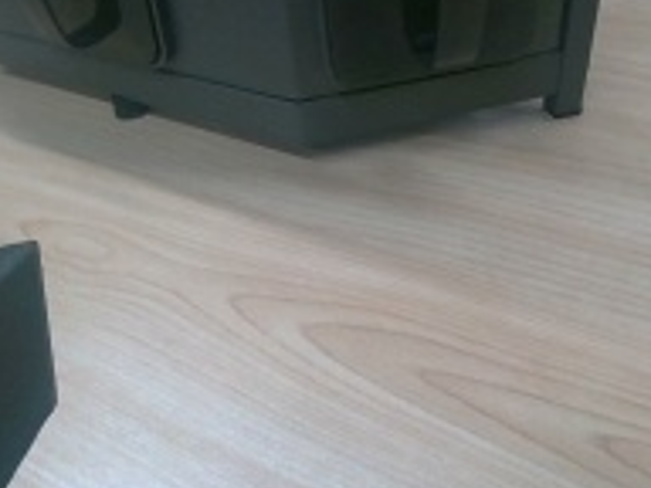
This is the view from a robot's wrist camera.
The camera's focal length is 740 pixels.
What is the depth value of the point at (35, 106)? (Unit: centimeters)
34.9 cm
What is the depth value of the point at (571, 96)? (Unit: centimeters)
30.2 cm
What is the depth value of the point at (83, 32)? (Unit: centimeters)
29.2 cm
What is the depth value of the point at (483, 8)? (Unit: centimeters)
23.1 cm
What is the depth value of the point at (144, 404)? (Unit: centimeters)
20.8 cm
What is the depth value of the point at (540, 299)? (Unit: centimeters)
22.6 cm
